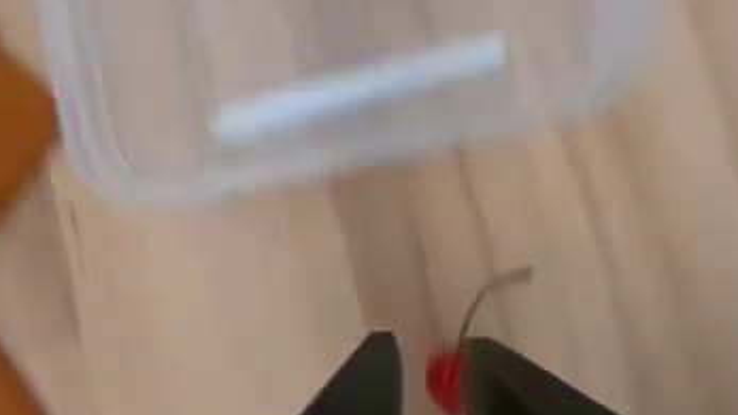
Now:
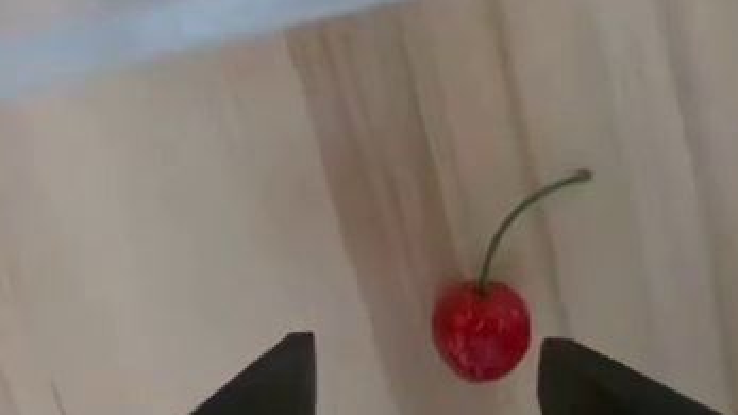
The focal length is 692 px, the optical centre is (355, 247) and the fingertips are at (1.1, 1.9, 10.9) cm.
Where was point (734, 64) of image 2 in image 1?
[626, 207]
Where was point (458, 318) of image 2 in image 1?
[443, 373]
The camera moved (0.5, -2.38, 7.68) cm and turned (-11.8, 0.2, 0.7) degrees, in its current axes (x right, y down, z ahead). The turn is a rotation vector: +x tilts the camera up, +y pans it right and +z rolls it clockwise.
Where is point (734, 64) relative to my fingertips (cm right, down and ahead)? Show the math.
In image 1: (626, 207)
Lens distortion: small
Without the rotation = (626, 207) rotated by (11.8, -0.2, -0.7) degrees = (631, 57)
Shift in x = 631 − 734 = -103 px
Pixels from centre = 631 − 355 = 276 px
Depth = (focal length × move right − pixels from centre × move ahead) ÷ shift = (692 × 0.5 − 276 × 7.68) ÷ (-103) = (346 − 2119.68) ÷ (-103) = -1773.68 ÷ (-103) = 17.2 cm
Right of the camera = (x − centre x) × depth ÷ focal length = (734 − 355) × 17.2 ÷ 692 = 9.4 cm
Down from the camera = (y − centre y) × depth ÷ focal length = (64 − 247) × 17.2 ÷ 692 = -4.5 cm
From the fingertips = (right, down, depth) − fingertips = (9.4, -4.5, 17.2) − (1.1, 1.9, 10.9) = (8.3, -6.4, 6.3) cm
Between the fingers? no
